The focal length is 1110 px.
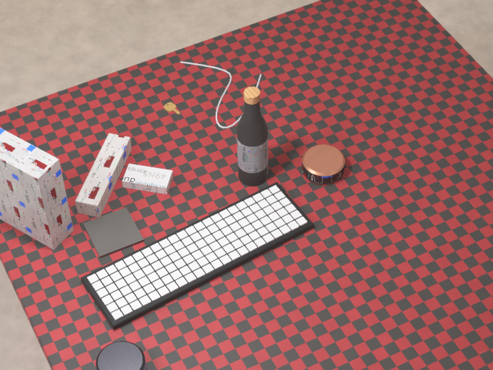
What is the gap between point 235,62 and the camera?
245.5 cm

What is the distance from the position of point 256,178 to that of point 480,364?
22.38 inches

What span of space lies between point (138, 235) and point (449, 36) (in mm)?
873

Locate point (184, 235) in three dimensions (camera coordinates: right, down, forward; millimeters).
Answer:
(-118, 96, 2113)

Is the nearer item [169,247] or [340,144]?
[169,247]

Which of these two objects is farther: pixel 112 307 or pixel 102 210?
pixel 102 210

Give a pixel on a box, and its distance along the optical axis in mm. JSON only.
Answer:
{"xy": [103, 175], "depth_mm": 2190}

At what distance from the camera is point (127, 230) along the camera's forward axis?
2137 millimetres

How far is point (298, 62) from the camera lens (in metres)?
2.451

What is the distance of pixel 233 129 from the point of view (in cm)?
231.8

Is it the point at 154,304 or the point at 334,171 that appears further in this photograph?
the point at 334,171

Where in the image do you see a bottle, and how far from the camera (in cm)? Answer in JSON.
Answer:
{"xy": [252, 141], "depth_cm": 211.7}

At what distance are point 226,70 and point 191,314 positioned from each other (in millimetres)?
641

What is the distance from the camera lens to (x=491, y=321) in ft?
6.552

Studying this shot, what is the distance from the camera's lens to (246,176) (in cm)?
219.6

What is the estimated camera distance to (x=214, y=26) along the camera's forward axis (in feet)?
12.372

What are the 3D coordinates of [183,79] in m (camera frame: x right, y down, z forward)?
(-0.136, -0.228, 2.420)

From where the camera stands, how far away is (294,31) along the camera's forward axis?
2.520 meters

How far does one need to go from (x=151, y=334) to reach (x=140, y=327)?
25mm
